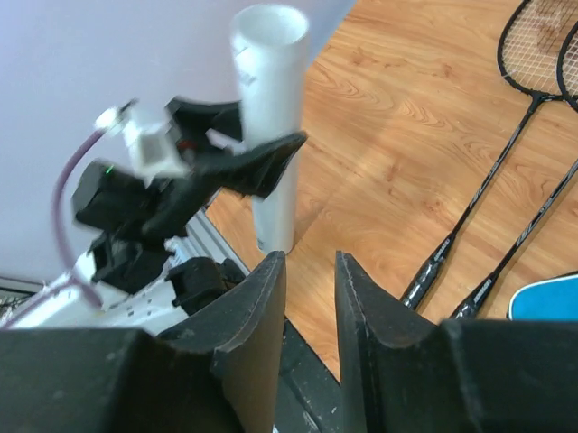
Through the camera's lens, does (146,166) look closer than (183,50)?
Yes

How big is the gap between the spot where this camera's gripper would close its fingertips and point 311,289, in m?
0.477

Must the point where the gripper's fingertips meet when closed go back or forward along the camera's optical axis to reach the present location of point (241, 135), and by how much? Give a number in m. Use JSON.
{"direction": "forward", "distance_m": 0.319}

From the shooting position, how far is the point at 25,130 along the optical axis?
64.4 centimetres

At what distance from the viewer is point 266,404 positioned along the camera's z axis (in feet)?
0.327

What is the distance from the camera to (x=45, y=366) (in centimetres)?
3.3

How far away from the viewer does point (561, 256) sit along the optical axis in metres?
0.421

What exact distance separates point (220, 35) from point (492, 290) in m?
0.623

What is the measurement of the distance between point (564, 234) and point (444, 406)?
0.491 meters

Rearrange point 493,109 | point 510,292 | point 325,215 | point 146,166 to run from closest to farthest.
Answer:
point 146,166, point 510,292, point 493,109, point 325,215

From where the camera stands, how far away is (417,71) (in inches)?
24.59

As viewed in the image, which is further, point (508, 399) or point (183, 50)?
point (183, 50)

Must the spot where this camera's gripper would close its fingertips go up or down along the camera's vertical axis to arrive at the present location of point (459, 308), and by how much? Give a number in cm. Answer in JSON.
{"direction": "down", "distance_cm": 9.2}

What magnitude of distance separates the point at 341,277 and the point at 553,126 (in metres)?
0.496

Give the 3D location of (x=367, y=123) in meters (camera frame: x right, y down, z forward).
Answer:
(0.134, -0.160, 0.655)

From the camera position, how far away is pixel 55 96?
0.639 meters

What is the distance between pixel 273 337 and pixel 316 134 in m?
0.638

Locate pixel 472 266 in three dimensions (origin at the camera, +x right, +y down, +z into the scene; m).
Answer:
(0.233, 0.063, 0.477)

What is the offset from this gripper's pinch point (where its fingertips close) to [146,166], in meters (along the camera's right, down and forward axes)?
(-0.132, -0.063, 0.213)

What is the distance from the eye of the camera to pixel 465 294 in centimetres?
47.2

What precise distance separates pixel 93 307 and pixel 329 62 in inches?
23.38

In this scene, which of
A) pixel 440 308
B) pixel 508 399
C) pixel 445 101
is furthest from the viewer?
pixel 445 101

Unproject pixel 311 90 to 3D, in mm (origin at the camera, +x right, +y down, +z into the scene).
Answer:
(45, -250, 767)

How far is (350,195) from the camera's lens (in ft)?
2.059

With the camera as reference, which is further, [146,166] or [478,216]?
[478,216]

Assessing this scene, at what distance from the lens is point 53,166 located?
0.694 m

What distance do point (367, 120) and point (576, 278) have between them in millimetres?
391
